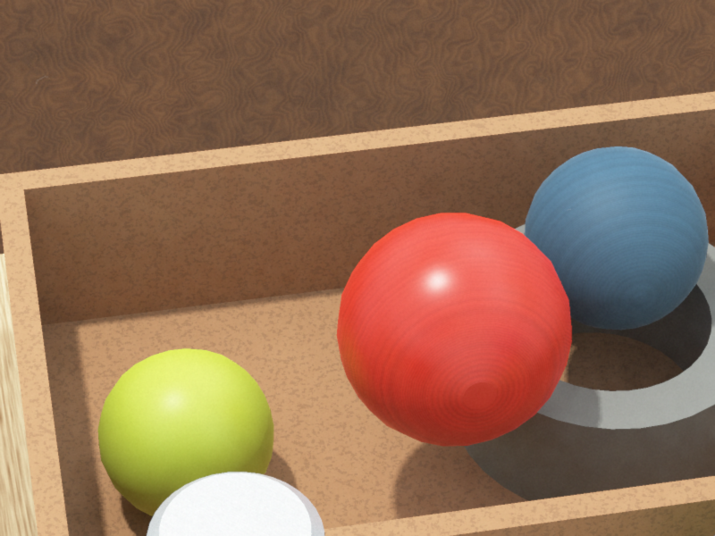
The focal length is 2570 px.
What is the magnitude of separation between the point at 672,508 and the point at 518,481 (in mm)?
101

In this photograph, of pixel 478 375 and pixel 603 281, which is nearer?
pixel 478 375

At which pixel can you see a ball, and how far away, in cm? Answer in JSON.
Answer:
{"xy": [620, 236], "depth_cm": 90.1}

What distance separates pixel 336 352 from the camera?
0.99 m

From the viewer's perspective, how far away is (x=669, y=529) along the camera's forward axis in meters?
0.85

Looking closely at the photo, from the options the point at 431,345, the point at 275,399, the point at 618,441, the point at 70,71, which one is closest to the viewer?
the point at 431,345

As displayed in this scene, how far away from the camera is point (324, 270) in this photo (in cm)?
101.0

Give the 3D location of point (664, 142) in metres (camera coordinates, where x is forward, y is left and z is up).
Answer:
(0.995, -0.119, 0.049)

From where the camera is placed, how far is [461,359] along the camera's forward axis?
84.7 centimetres

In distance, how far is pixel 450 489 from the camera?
943mm

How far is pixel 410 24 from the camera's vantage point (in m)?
1.45

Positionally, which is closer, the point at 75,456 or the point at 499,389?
the point at 499,389

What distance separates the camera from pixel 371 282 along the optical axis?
2.825 feet

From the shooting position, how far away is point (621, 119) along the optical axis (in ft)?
3.22

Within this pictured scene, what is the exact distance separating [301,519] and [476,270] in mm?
128

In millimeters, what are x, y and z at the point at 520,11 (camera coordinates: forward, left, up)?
(1465, -93, 146)

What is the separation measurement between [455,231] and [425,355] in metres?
0.04

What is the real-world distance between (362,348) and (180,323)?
16.0 cm
